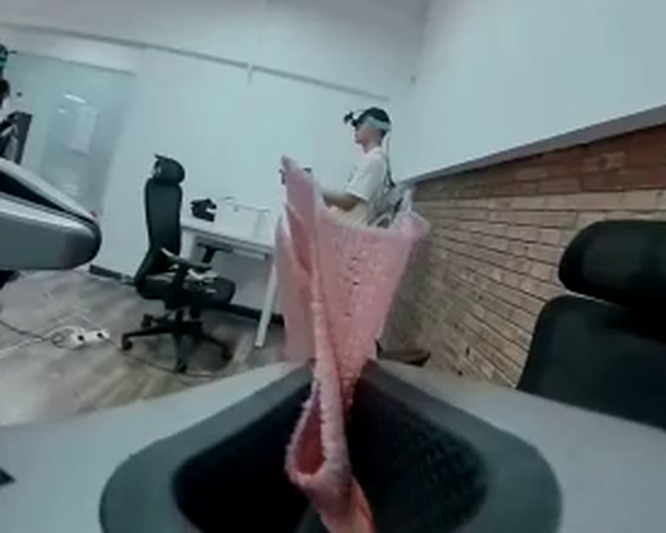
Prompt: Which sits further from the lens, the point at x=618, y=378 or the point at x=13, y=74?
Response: The farther one is the point at x=13, y=74.

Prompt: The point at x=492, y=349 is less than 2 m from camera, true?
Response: Yes.

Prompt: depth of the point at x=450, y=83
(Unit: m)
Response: Looks like 1.97 m.

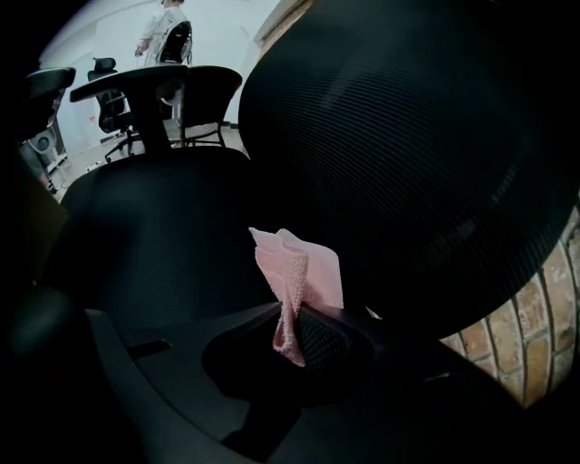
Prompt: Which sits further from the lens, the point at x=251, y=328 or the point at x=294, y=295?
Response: The farther one is the point at x=294, y=295.

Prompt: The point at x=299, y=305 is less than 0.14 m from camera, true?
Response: Yes.

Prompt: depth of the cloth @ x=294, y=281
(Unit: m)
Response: Looks like 0.10 m.

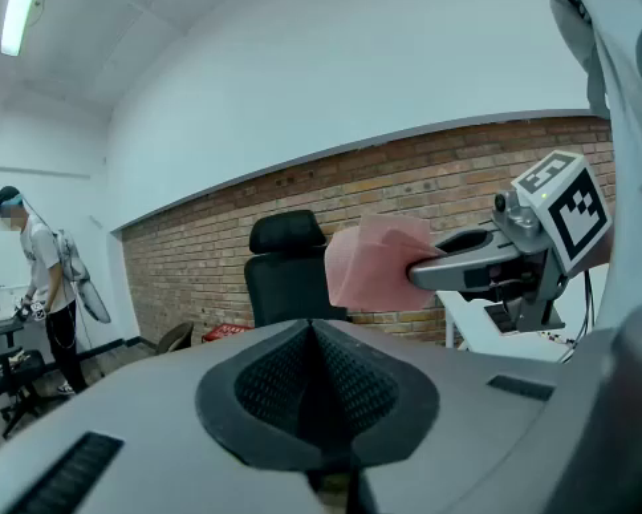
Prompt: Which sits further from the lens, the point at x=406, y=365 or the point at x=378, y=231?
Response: The farther one is the point at x=378, y=231.

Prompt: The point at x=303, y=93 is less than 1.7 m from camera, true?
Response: Yes.

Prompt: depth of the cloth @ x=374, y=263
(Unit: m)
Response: Looks like 0.19 m.

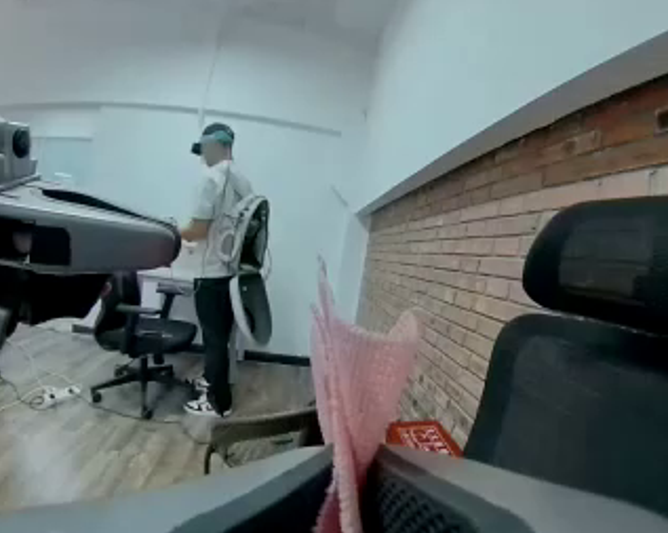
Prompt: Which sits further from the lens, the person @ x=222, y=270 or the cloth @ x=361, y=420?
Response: The farther one is the person.

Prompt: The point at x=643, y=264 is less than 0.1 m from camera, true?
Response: No.

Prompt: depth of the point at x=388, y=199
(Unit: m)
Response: Looks like 1.94 m.

